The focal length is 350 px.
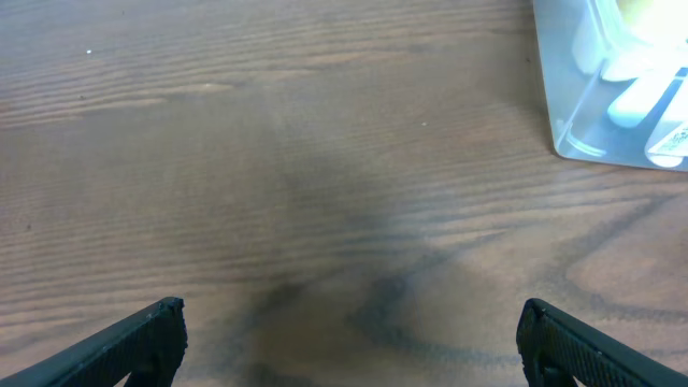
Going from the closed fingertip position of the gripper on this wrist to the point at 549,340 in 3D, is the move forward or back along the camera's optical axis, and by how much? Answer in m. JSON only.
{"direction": "back", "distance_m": 0.019}

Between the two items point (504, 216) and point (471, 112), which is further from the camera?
point (471, 112)

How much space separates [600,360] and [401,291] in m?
0.148

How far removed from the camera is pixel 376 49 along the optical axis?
318 mm

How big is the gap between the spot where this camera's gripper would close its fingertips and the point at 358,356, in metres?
0.113

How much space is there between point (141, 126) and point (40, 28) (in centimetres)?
21.8

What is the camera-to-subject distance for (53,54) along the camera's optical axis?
0.350 m

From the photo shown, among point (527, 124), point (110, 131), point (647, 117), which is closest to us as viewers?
point (647, 117)

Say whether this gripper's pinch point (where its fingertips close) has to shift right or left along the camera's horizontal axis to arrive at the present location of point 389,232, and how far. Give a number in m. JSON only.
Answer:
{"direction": "right", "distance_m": 0.029}

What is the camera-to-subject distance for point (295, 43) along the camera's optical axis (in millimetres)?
331

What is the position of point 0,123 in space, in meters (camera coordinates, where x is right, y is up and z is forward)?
(-0.305, 0.063, 0.306)

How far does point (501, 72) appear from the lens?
0.961 ft

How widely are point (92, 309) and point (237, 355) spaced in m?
0.100

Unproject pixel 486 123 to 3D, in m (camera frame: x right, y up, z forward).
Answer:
(0.108, 0.055, 0.267)

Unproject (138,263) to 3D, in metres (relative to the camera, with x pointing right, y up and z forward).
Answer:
(-0.138, -0.046, 0.230)

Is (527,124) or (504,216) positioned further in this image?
(527,124)

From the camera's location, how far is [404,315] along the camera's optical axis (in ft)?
0.663

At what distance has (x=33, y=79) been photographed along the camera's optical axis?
333mm

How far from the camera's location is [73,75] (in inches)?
13.06

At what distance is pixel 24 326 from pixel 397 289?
23.1 cm

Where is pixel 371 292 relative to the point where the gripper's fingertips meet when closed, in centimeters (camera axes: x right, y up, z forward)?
(1.6, -2.6, 11.5)

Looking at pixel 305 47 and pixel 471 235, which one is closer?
pixel 471 235

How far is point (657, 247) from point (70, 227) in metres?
0.390

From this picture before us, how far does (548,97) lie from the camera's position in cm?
26.6

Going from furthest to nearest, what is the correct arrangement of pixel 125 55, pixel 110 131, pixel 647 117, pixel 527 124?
pixel 125 55
pixel 110 131
pixel 527 124
pixel 647 117

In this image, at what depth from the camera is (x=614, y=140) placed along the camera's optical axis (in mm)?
218

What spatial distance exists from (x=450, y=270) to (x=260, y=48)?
0.263 meters
